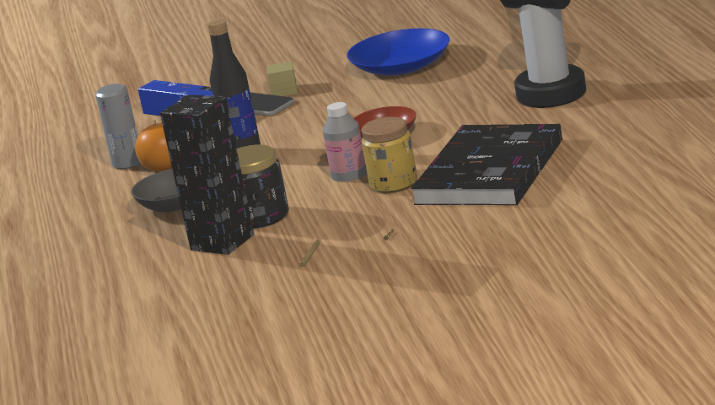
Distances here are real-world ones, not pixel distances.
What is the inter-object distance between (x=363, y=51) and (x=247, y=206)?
27.67 inches

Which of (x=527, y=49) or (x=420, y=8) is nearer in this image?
(x=527, y=49)

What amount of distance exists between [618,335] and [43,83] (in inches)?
64.30

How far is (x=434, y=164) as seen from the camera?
301.5 centimetres

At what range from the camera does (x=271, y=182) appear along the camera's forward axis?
295.2 cm

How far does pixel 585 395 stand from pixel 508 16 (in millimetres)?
1428

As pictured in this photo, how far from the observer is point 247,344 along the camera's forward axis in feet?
8.631

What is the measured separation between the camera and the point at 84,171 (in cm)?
331.1

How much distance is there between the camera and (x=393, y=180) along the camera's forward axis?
9.833 ft

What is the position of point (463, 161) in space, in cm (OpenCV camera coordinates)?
(15.9, -6.2, 300.5)

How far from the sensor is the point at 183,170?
2.878 m

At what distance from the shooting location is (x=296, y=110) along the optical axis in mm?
3408

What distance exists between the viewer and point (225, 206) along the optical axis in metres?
2.888

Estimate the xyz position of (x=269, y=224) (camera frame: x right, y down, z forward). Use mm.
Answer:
(-131, 32, 2972)

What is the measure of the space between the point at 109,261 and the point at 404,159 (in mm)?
465

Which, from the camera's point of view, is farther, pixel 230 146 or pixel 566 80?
pixel 566 80

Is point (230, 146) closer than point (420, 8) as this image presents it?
Yes
